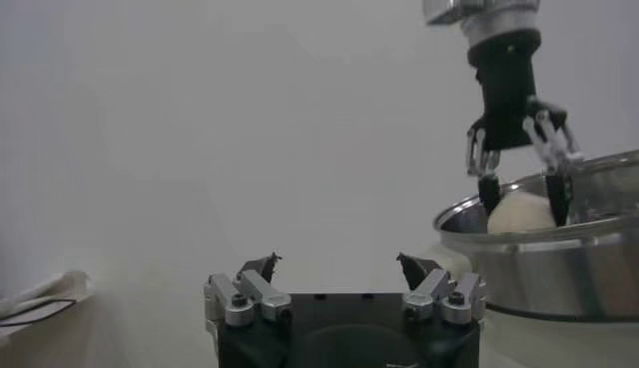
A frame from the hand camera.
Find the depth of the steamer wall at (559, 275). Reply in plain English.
The steamer wall at (559, 275) lies at roughly 0.242 meters from the camera.
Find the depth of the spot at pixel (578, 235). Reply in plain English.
The spot at pixel (578, 235) lies at roughly 0.230 meters from the camera.
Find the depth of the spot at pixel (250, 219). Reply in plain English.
The spot at pixel (250, 219) lies at roughly 0.649 meters from the camera.
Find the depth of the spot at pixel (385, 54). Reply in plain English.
The spot at pixel (385, 54) lies at roughly 0.632 meters from the camera.
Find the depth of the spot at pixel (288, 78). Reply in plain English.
The spot at pixel (288, 78) lies at roughly 0.631 meters from the camera.
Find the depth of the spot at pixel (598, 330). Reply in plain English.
The spot at pixel (598, 330) lies at roughly 0.234 meters from the camera.
